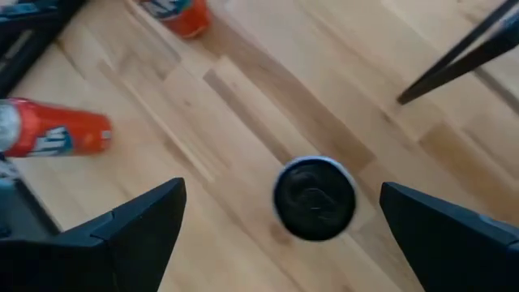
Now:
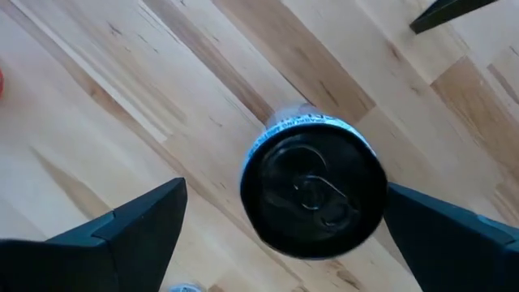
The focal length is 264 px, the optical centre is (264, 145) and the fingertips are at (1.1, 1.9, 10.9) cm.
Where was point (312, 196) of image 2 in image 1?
[313, 201]
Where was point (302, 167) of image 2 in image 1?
[307, 185]
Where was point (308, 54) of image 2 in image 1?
[323, 122]
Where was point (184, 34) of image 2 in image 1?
[234, 106]
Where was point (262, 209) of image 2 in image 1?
[284, 211]
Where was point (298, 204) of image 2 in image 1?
[305, 206]
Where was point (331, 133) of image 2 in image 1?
[326, 166]
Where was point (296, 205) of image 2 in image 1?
[304, 206]
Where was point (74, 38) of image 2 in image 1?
[160, 109]
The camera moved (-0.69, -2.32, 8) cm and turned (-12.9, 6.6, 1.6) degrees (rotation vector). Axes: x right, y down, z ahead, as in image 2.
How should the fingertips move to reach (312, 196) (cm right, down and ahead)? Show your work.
Same point in image 1: (313, 201)
Lens distortion: small
Corrected for the turn = (313, 201) rotated by (12.9, -6.6, -1.6) degrees = (282, 139)
Shift in y = 139 − 196 = -57 px
Pixels from centre = 139 − 145 = -6 px
Depth = (focal length × move down − pixels from centre × move ahead) ÷ shift = (264 × (-2.32) − (-6) × 8) ÷ (-57) = (-612.48 − (-48)) ÷ (-57) = -564.48 ÷ (-57) = 9.9 cm
Right of the camera = (x − centre x) × depth ÷ focal length = (312 − 264) × 9.9 ÷ 264 = 1.8 cm
Down from the camera = (y − centre y) × depth ÷ focal length = (196 − 145) × 9.9 ÷ 264 = 1.9 cm
Offset = (right, down, depth) − fingertips = (1.8, 1.9, 9.9) − (1.1, 1.9, 10.9) = (0.7, 0.0, -1.0) cm
Between the fingers? yes
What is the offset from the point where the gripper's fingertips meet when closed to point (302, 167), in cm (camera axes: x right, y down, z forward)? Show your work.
Same point in image 1: (307, 185)
Lens distortion: small
Corrected for the turn = (307, 185) rotated by (12.9, -6.6, -1.6) degrees = (276, 124)
Shift in y = 124 − 167 = -43 px
Pixels from centre = 124 − 145 = -21 px
Depth = (focal length × move down − pixels from centre × move ahead) ÷ shift = (264 × (-2.32) − (-21) × 8) ÷ (-43) = (-612.48 − (-168)) ÷ (-43) = -444.48 ÷ (-43) = 10.3 cm
Right of the camera = (x − centre x) × depth ÷ focal length = (302 − 264) × 10.3 ÷ 264 = 1.5 cm
Down from the camera = (y − centre y) × depth ÷ focal length = (167 − 145) × 10.3 ÷ 264 = 0.9 cm
Offset = (right, down, depth) − fingertips = (1.5, 0.9, 10.3) − (1.1, 1.9, 10.9) = (0.4, -1.0, -0.6) cm
Between the fingers? maybe
